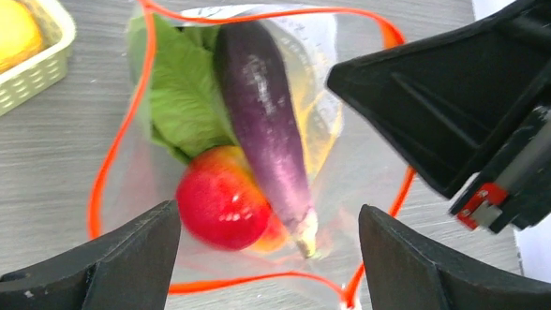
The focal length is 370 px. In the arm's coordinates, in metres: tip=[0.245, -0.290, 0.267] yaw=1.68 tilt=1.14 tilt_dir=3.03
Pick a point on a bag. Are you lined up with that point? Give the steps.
Bag: pixel (135, 174)
Going straight down, the gripper lands at: (194, 225)
Offset right in the picture: about -0.028 m
Offset up in the picture: about 0.054 m
Picture right, in the arm's axes = (cos(yaw), sin(yaw)) = (cos(1.68), sin(1.68)) = (-0.109, 0.994)
Picture up, in the arm's axes = (-sin(yaw), cos(yaw)) = (-0.994, -0.109)
Move = offset right * picture right + offset up * picture up = -0.028 * (-0.109, 0.994) + 0.054 * (-0.994, -0.109) = (-0.051, -0.034) m
Target = tip + move = (0.245, -0.290) + (-0.051, -0.034) = (0.194, -0.324) m
Length of the move = sqrt((-0.051)^2 + (-0.034)^2) = 0.061 m
Lined up (within 0.02 m)? 0.061 >= 0.02, so no
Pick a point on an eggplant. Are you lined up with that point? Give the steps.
Eggplant: pixel (249, 68)
Going straight down, the gripper lands at: (194, 225)
Offset right in the picture: about 0.012 m
Offset up in the picture: about 0.088 m
Picture right, in the arm's axes = (cos(yaw), sin(yaw)) = (cos(1.68), sin(1.68)) = (-0.109, 0.994)
Picture up, in the arm's axes = (-sin(yaw), cos(yaw)) = (-0.994, -0.109)
Move = offset right * picture right + offset up * picture up = 0.012 * (-0.109, 0.994) + 0.088 * (-0.994, -0.109) = (-0.089, 0.002) m
Target = tip + move = (0.245, -0.290) + (-0.089, 0.002) = (0.156, -0.288) m
Length of the move = sqrt((-0.089)^2 + 0.002^2) = 0.089 m
Lined up (within 0.02 m)? 0.089 >= 0.02, so no
